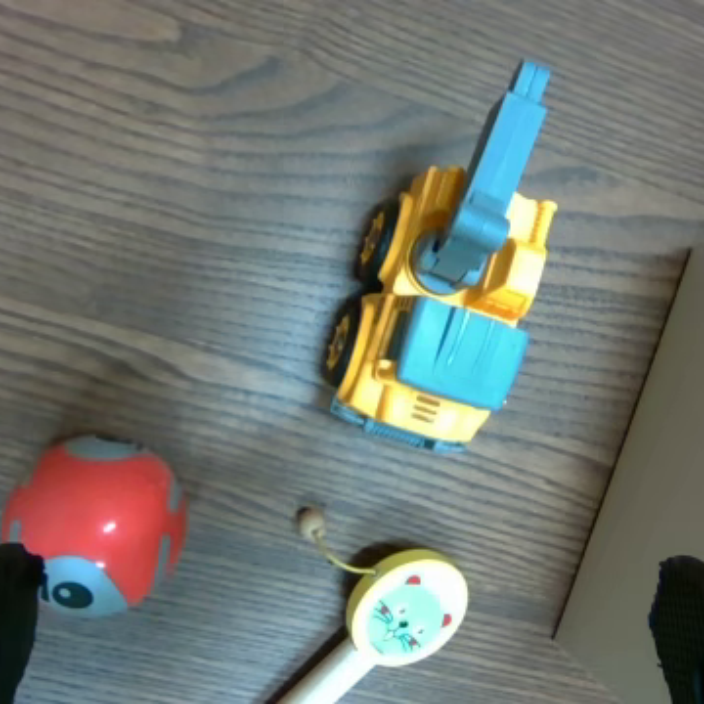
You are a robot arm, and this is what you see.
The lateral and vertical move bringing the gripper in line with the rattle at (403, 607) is 2 cm right and 13 cm down.
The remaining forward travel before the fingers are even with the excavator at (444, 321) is 11 cm.
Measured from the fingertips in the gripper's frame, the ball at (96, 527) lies 7 cm left, 6 cm down and 8 cm forward.
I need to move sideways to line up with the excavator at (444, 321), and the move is 3 cm right.
